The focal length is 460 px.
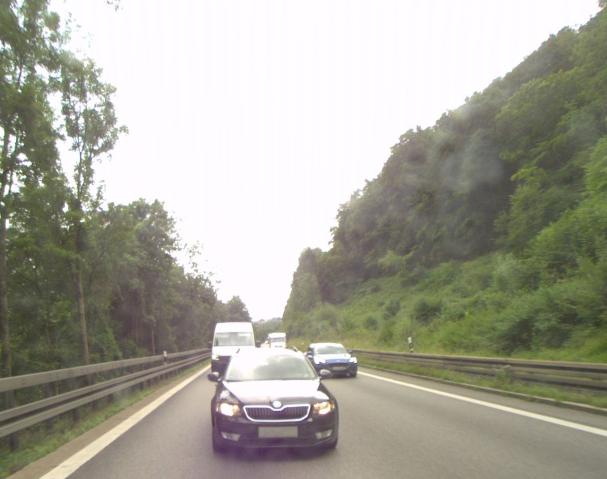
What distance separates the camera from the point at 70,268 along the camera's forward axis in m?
20.5

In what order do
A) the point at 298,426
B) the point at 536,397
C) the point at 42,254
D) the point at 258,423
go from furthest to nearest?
the point at 42,254 > the point at 536,397 > the point at 298,426 > the point at 258,423

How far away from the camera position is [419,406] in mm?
10831

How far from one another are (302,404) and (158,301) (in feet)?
102

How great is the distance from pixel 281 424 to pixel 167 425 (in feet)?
10.8

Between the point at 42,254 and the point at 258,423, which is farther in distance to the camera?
the point at 42,254

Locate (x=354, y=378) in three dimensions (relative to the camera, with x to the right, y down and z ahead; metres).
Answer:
(1.90, 5.51, 18.30)

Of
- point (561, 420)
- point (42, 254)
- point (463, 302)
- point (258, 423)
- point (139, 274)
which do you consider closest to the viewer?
point (258, 423)

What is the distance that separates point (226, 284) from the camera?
5111cm

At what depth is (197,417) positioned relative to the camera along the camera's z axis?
380 inches

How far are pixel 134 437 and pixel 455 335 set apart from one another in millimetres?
21288

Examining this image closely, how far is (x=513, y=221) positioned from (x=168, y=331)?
6444cm

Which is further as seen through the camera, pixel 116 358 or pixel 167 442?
pixel 116 358

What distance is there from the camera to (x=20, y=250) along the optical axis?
56.7 feet

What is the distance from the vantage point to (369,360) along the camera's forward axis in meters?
25.6

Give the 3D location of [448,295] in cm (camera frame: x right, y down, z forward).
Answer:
(2168, 903, 7618)

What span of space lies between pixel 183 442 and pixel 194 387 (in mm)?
9431

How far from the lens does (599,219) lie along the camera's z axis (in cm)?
2835

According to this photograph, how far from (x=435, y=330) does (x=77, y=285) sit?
841 inches

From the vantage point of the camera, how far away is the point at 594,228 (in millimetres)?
26972

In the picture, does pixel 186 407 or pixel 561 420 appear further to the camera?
pixel 186 407

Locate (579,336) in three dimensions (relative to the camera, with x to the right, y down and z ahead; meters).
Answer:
(8.77, 3.29, 16.33)

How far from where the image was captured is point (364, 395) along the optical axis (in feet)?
42.6
